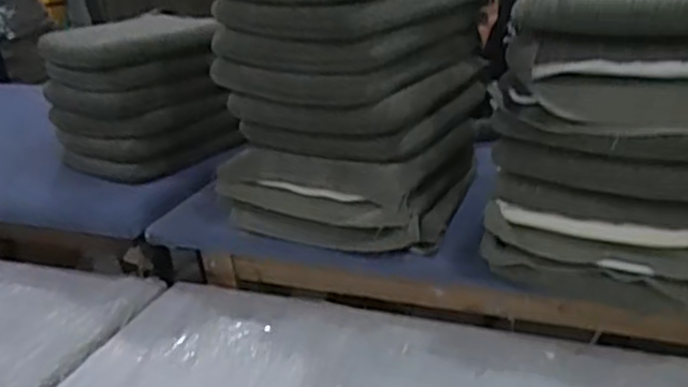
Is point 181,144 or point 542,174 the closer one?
point 542,174

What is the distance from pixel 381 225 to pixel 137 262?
71.3 cm

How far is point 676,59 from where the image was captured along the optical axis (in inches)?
42.23

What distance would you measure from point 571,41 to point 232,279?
94.2 cm

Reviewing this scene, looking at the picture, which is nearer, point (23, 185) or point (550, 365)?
point (550, 365)

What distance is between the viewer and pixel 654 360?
1238 mm

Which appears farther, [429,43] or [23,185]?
[23,185]

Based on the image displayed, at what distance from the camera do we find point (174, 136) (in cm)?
189.2

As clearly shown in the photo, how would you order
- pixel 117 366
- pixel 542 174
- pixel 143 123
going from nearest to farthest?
1. pixel 542 174
2. pixel 117 366
3. pixel 143 123

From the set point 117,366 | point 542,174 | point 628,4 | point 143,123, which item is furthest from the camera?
point 143,123

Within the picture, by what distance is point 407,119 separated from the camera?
1391mm

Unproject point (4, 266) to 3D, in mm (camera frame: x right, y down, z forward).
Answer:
(-899, 195, 1871)

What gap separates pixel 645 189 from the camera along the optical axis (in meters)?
1.12

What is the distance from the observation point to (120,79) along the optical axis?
6.451ft

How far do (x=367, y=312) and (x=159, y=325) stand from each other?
0.47 meters

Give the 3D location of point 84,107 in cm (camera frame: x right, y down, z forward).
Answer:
(-71.6, -23.3, 198.3)

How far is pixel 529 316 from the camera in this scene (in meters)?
1.37

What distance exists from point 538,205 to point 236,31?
0.69m

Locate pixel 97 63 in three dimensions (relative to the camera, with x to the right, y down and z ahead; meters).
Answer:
(-0.667, -0.347, 1.955)

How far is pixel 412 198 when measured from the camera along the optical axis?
4.655 ft

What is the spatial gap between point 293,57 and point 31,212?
2.824 ft

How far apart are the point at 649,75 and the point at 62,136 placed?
155.9 cm

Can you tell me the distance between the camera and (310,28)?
138.5cm
